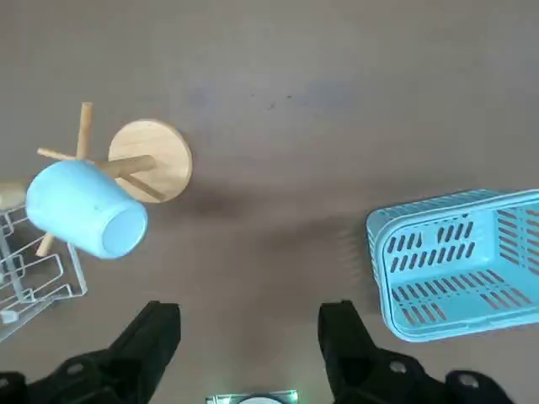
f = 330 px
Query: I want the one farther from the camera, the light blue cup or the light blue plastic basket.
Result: The light blue plastic basket
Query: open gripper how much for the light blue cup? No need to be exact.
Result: Approximately 67 millimeters
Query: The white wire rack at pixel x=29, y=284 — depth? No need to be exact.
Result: Approximately 650 millimeters
